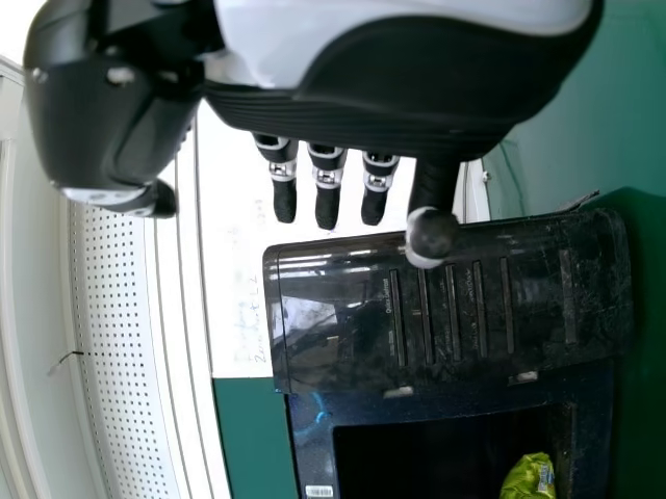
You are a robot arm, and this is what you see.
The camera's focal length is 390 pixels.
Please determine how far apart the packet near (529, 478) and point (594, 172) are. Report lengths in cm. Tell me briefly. roughly 27 centimetres
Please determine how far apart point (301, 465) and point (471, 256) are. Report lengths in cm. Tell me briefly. roughly 19 centimetres
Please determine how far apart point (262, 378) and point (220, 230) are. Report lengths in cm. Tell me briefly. roughly 29 centimetres
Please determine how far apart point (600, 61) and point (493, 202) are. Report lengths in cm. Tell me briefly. roughly 38 centimetres
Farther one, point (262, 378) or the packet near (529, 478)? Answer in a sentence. Point (262, 378) lies farther out.
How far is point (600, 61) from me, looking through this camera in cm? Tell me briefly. Somewhere near 26 centimetres.
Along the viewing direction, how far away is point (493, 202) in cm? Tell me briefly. Estimated at 63 centimetres.
